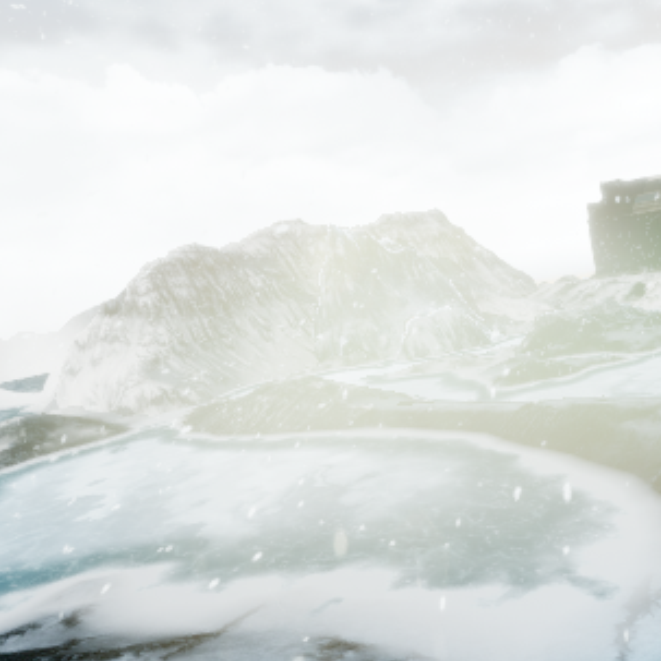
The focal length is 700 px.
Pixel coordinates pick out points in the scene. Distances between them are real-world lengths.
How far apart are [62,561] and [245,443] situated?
499 cm

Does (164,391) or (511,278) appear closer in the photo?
(164,391)

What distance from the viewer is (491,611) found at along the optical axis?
6.20m

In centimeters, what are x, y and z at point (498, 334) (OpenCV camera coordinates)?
(608, 14, 2440)

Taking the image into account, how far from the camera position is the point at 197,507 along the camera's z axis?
39.3ft

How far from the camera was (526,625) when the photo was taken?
5856 mm

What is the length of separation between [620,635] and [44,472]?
14085mm

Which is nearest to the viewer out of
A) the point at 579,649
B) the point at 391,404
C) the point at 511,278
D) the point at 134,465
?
the point at 579,649

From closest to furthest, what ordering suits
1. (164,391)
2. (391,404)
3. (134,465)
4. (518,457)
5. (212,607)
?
1. (212,607)
2. (518,457)
3. (391,404)
4. (134,465)
5. (164,391)

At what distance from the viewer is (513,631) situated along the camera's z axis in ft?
19.0

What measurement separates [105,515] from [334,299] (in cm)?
1587

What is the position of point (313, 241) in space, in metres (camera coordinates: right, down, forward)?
(-0.62, -4.15, 32.06)

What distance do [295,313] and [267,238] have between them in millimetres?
5642

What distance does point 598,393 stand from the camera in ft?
46.9

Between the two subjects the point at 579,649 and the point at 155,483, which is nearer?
the point at 579,649

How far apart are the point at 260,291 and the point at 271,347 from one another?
301 cm

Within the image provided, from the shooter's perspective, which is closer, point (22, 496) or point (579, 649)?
point (579, 649)

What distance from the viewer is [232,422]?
52.9ft

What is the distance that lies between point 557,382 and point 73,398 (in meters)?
16.2

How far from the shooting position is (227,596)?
7746mm

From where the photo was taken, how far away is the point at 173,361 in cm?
2365

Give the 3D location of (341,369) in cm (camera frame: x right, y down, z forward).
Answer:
(51, 124, 2345)

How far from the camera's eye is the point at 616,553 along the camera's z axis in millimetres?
6753
